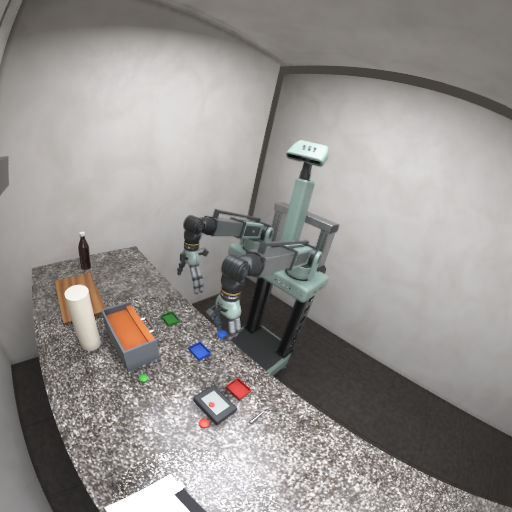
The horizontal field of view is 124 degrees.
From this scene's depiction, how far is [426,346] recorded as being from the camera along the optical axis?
5.805 ft

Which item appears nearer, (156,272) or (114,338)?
(114,338)

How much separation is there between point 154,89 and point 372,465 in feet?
7.350

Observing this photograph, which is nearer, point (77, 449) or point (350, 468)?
point (77, 449)

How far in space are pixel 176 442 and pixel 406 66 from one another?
248.0cm

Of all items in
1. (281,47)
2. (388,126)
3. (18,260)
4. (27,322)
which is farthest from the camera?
(388,126)

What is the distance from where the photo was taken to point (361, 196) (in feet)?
6.607

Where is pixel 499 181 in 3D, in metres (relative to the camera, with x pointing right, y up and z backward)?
(1.974, 0.604, -1.104)

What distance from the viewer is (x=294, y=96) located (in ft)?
7.227

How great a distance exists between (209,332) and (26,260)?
1352mm

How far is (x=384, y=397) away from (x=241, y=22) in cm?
336.9

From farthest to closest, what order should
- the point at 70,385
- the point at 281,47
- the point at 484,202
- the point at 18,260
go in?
the point at 281,47 → the point at 484,202 → the point at 18,260 → the point at 70,385

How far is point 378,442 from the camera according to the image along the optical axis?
1.268 meters

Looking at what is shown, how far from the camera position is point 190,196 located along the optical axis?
189.4 centimetres

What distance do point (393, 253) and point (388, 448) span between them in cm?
170.6

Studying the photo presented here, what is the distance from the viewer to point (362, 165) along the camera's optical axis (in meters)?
1.936

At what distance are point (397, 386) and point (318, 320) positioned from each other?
118.9 centimetres

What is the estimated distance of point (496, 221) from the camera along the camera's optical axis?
119.3 cm

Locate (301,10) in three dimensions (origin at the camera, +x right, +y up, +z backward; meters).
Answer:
(0.281, 1.518, -0.868)

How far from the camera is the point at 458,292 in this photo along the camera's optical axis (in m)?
1.520

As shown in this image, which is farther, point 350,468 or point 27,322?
point 27,322

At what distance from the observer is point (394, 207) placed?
1.823 meters

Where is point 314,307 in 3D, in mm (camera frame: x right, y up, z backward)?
(671, -590, -2604)
